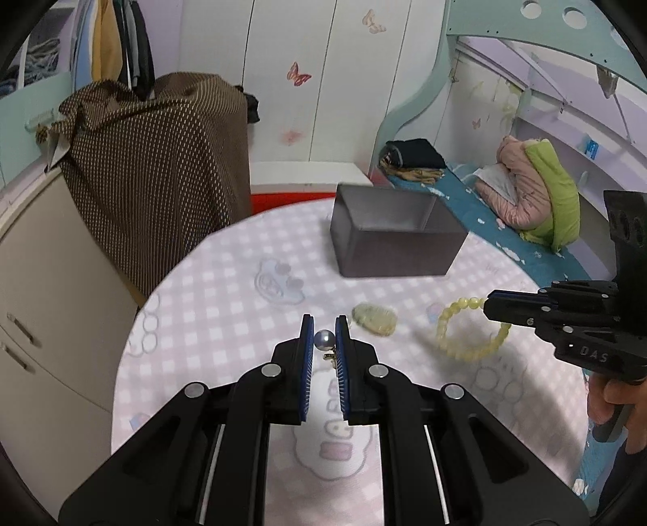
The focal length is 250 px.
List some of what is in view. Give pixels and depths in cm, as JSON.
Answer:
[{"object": "grey open box", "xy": [394, 242], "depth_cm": 24.2}, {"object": "green jade pendant", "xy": [373, 318], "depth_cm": 22.9}, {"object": "pink checked cloth", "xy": [227, 307], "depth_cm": 22.3}, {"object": "pearl earring", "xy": [324, 339], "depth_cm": 12.1}]

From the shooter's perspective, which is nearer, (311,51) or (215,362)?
(215,362)

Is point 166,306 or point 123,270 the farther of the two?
point 123,270

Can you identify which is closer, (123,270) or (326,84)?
(123,270)

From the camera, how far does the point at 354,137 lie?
1.294 m

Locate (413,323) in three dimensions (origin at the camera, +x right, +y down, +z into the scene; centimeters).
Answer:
(9.2, 6.4, 23.7)

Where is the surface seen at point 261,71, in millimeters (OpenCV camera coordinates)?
(-309, -929, 934)

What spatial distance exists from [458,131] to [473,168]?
278 mm

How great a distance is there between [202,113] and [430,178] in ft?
3.811

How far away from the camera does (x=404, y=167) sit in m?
1.176

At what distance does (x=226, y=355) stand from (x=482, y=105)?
1.925 m

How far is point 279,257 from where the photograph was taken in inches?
11.12

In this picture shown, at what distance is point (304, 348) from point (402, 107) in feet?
4.880

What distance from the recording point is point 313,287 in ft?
0.840

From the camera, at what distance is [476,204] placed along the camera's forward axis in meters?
1.179

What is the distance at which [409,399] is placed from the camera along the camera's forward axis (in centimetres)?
6.5

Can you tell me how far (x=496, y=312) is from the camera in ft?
0.481

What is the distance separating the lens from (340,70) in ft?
3.295
